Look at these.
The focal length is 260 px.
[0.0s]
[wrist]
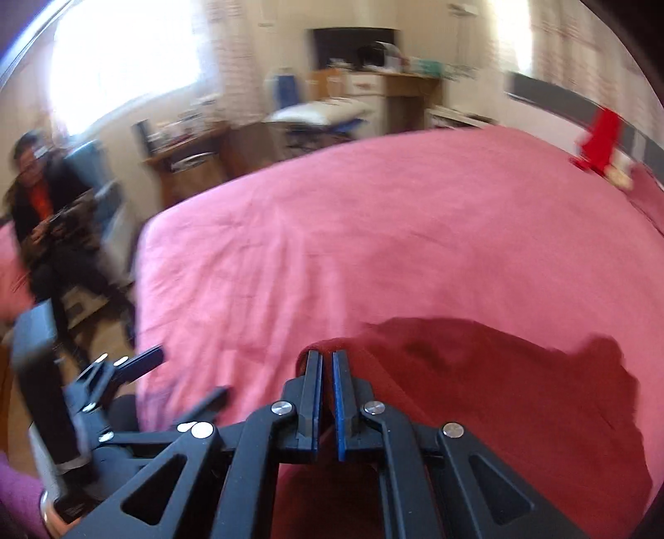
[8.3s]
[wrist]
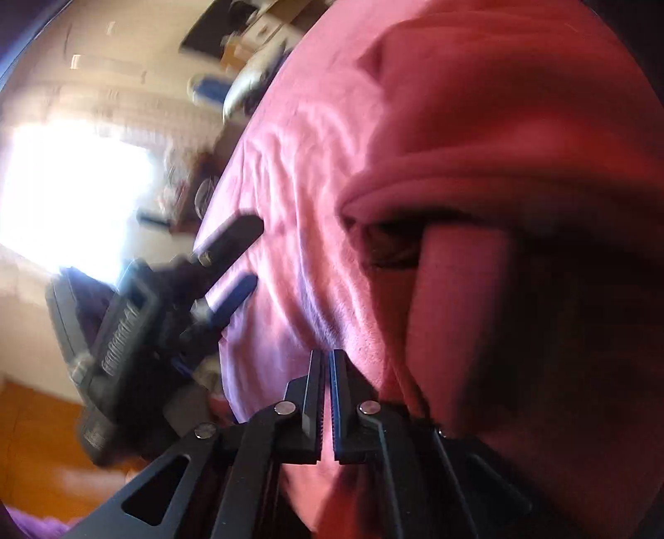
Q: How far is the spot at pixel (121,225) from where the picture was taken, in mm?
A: I'd estimate 1484 millimetres.
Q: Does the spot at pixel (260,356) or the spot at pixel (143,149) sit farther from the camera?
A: It's the spot at pixel (143,149).
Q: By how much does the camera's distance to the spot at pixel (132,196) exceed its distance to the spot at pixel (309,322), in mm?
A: Something like 1248 millimetres.
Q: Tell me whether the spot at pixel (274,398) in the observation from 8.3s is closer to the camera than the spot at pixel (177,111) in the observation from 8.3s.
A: Yes.
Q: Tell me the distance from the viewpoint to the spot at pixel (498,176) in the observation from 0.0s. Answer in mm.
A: I'd say 539 millimetres.
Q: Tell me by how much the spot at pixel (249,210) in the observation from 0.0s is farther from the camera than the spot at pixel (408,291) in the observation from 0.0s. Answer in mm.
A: Close to 209 millimetres.
